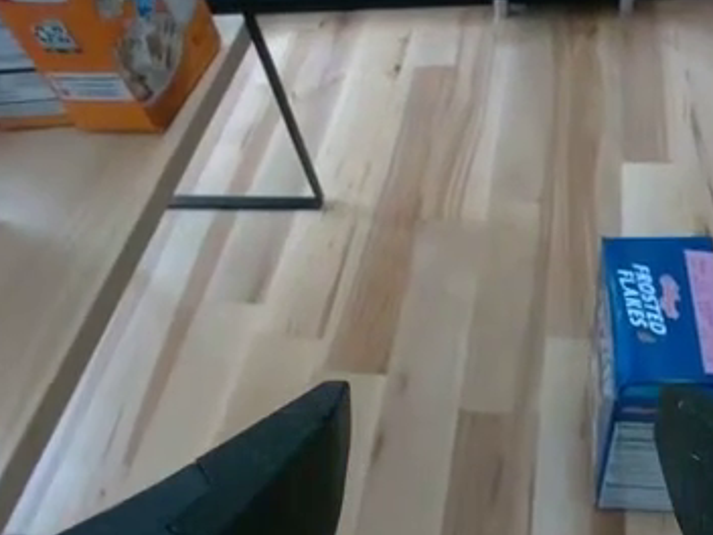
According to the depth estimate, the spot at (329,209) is 472 millimetres from the camera.
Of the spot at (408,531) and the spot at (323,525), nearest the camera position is the spot at (323,525).
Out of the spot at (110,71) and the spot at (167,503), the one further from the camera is the spot at (110,71).
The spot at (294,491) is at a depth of 79 millimetres.
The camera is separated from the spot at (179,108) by 321 millimetres.
